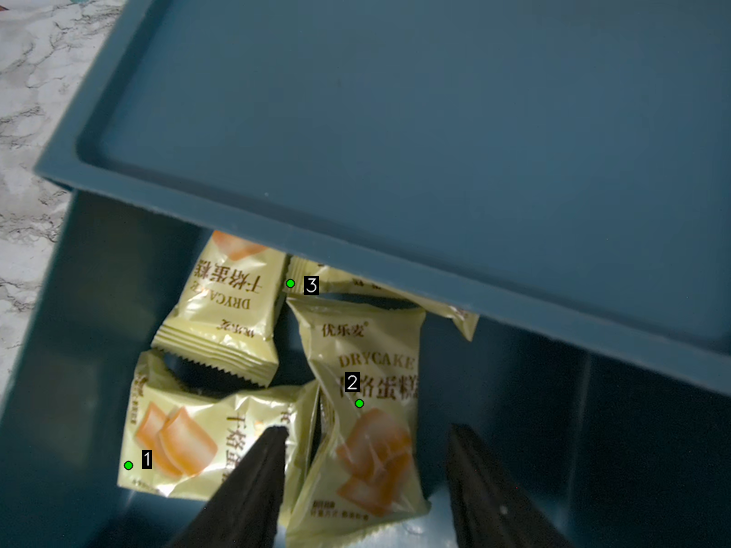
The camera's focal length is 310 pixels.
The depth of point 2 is 4.0in.
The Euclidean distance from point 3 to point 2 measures 2.1in.
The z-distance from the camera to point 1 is 4.8in.
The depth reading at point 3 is 5.0in.
